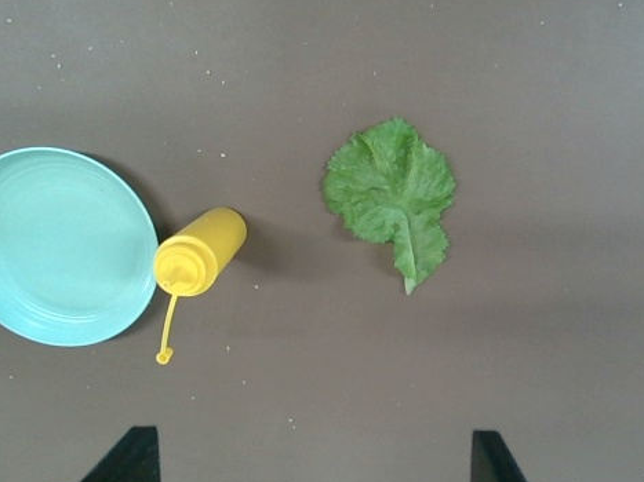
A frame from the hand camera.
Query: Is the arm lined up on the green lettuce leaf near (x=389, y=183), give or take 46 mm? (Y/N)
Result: N
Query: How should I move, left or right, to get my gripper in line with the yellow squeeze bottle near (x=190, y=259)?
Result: left
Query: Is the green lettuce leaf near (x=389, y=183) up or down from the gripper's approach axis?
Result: up
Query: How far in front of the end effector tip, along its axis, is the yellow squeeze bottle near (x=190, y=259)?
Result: 22.5 cm
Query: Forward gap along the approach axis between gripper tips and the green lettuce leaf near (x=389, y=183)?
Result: 36.3 cm
